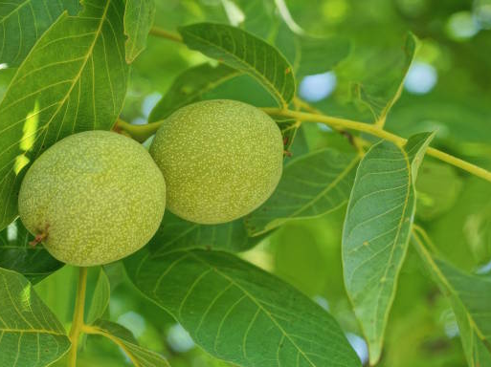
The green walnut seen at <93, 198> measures 0.05 meters across.
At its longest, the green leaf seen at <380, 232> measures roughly 0.07 meters.
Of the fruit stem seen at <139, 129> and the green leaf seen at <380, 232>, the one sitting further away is the fruit stem.
